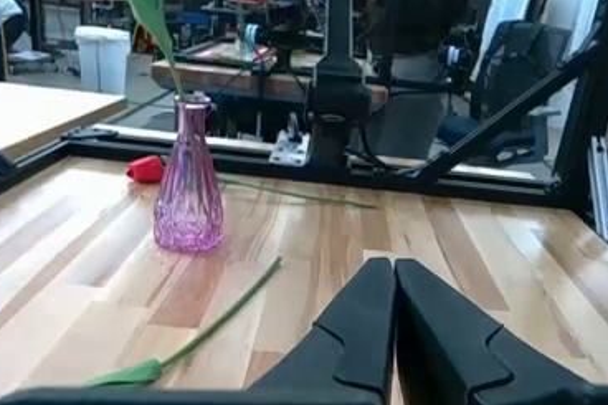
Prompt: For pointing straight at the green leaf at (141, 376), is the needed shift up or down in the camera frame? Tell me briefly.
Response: Down in the wrist-cam view.

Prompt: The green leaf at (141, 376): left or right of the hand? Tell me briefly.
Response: Left, no doubt.

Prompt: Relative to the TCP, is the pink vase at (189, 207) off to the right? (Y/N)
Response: N

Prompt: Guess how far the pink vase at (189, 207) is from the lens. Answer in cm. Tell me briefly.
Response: About 52.3 cm from the camera.

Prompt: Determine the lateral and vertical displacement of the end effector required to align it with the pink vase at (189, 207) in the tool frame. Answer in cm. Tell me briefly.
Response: It's 16.8 cm left and 13.7 cm down.

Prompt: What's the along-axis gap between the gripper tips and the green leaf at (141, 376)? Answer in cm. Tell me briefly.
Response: It's 19.3 cm.

